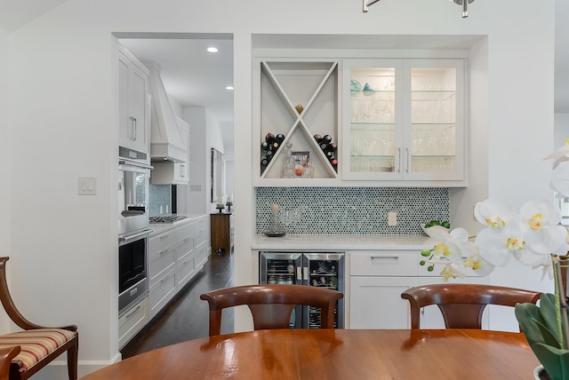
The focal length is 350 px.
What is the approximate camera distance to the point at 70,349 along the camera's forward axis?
1998 mm

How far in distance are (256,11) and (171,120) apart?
2480 mm

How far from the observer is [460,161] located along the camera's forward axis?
2639 millimetres

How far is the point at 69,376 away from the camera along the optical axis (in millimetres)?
1954

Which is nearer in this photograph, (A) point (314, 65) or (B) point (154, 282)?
(A) point (314, 65)

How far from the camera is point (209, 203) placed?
22.2ft

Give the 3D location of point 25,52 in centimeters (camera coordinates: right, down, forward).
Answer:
(-172, -91, 229)

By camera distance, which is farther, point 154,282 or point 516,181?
point 154,282

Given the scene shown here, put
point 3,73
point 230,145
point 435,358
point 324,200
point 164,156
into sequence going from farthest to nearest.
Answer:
1. point 230,145
2. point 164,156
3. point 324,200
4. point 3,73
5. point 435,358

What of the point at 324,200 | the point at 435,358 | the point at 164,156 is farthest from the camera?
the point at 164,156

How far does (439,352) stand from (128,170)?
2561 millimetres

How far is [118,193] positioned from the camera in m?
2.60

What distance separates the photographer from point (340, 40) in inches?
97.3

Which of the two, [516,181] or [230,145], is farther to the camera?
[230,145]

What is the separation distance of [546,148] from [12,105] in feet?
11.9

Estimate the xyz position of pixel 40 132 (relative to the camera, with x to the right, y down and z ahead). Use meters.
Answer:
(-1.62, -0.38, 2.30)

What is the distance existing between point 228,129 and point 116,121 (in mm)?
6136

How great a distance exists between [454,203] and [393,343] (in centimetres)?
204

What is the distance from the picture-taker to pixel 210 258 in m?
6.39

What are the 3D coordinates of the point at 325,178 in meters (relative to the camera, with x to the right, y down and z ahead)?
(0.32, -0.09, 2.70)

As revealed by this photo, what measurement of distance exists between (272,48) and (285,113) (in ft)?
1.71

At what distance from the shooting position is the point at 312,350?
108cm

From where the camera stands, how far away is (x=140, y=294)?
298cm
